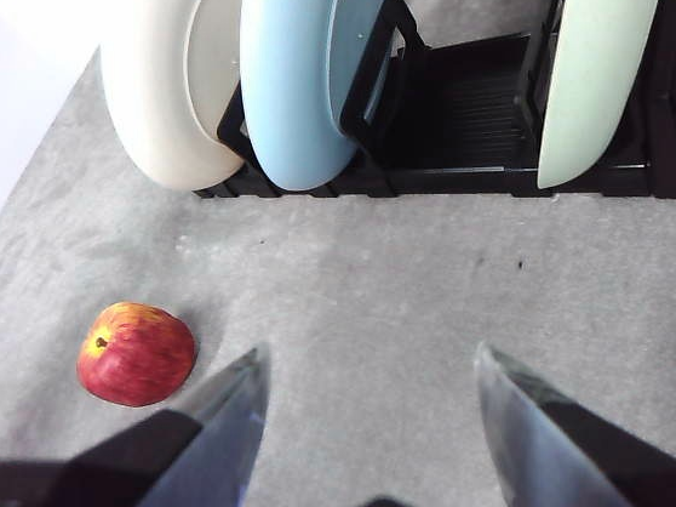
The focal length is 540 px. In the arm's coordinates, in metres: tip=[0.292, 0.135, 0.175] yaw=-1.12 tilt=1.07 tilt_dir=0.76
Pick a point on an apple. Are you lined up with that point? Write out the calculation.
Apple: at (133, 352)
Where the gripper would land if lowered straight down: (547, 493)
Error right in the picture ≈ -0.246 m
Error up in the picture ≈ 0.103 m
Picture right, in the arm's axes = (cos(yaw), sin(yaw)) = (cos(-1.12), sin(-1.12)) = (0.436, -0.900)
Picture up, in the arm's axes = (-sin(yaw), cos(yaw)) = (0.900, 0.436)
Move = error right * picture right + error up * picture up = -0.246 * (0.436, -0.900) + 0.103 * (0.900, 0.436) = (-0.015, 0.266) m
New position = tip + move = (0.292, 0.135) + (-0.015, 0.266) = (0.277, 0.401) m
Distance to move = sqrt((-0.015)^2 + 0.266^2) = 0.266 m
Lined up (within 0.02 m)? 0.266 >= 0.02, so no
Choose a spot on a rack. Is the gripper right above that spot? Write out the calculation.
Rack: at (463, 123)
Where the gripper would land if lowered straight down: (547, 493)
Error right in the picture ≈ -0.009 m
Error up in the picture ≈ 0.231 m
Picture right, in the arm's axes = (cos(yaw), sin(yaw)) = (cos(-1.12), sin(-1.12)) = (0.436, -0.900)
Picture up, in the arm's axes = (-sin(yaw), cos(yaw)) = (0.900, 0.436)
Move = error right * picture right + error up * picture up = -0.009 * (0.436, -0.900) + 0.231 * (0.900, 0.436) = (0.204, 0.109) m
New position = tip + move = (0.292, 0.135) + (0.204, 0.109) = (0.496, 0.244) m
Distance to move = sqrt(0.204^2 + 0.109^2) = 0.231 m
Lined up (within 0.02 m)? 0.231 >= 0.02, so no
